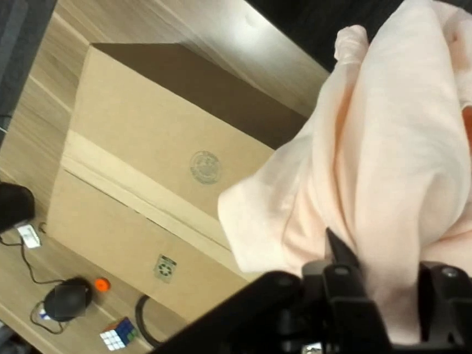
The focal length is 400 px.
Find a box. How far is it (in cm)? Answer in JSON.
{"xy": [178, 129], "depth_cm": 59.1}
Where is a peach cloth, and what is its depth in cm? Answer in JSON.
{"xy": [381, 176], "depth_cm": 16.0}
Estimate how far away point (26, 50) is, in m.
1.946
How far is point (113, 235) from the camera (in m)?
0.697
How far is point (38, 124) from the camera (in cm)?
100.3
